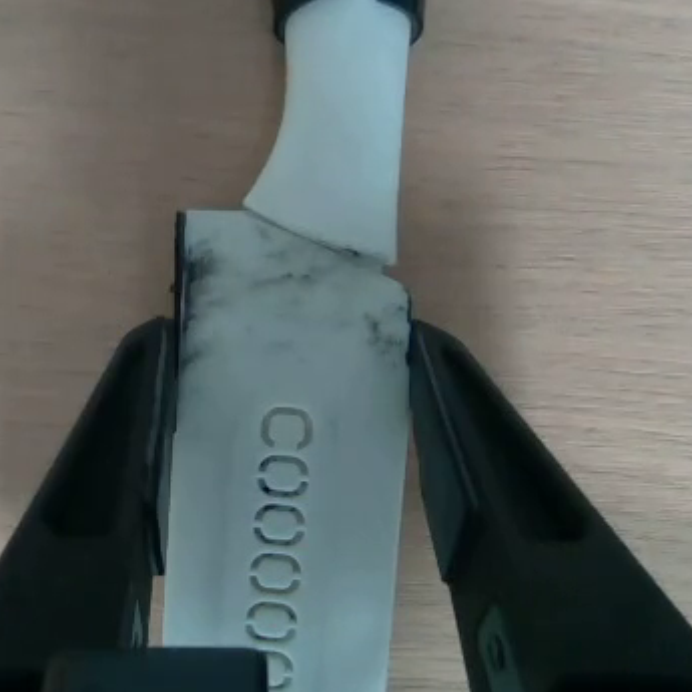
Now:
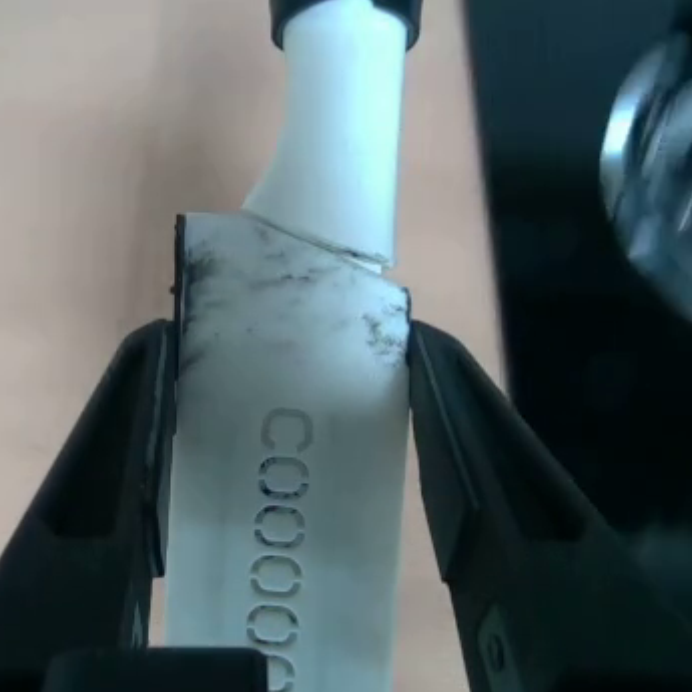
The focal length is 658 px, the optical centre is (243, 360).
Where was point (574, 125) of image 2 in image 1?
out of view
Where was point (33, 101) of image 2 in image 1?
out of view
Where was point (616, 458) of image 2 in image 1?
out of view
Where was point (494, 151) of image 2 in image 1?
out of view
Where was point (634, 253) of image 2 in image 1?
out of view
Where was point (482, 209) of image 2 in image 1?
out of view
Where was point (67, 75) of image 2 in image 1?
out of view
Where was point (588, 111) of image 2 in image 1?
out of view
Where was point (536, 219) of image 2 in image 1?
out of view
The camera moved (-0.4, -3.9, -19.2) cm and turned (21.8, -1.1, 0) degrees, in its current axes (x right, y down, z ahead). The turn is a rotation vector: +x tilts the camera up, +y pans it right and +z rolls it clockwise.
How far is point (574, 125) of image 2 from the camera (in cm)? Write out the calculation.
Match in image 1: out of view, so can't triangulate
Depth ≈ 42.0 cm
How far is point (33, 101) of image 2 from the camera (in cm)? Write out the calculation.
Match in image 1: out of view, so can't triangulate
Depth ≈ 43.5 cm
